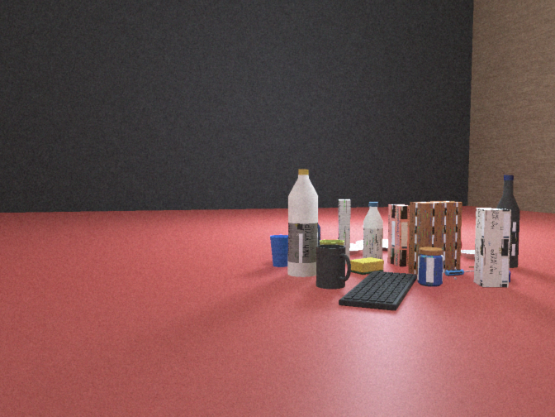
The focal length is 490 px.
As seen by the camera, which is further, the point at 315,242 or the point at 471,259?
the point at 471,259

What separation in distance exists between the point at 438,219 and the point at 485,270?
0.228 metres

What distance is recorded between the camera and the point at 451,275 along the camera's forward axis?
141.3cm

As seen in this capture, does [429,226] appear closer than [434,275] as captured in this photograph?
No

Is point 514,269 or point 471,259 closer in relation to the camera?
point 514,269

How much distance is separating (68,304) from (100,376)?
45.6 cm

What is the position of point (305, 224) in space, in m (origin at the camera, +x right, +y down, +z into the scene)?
(0.080, 0.047, 1.404)

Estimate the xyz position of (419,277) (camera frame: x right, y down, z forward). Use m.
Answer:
(0.384, 0.186, 1.293)

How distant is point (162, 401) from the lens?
638mm

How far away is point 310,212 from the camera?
4.616 ft

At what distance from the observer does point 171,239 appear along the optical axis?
2.262m

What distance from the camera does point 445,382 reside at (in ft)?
2.222

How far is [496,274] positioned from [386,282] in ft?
0.979

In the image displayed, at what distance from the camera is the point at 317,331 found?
3.000ft

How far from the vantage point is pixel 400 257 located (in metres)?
1.565

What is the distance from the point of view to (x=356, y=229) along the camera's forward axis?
2.698m

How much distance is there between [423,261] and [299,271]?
1.161 ft
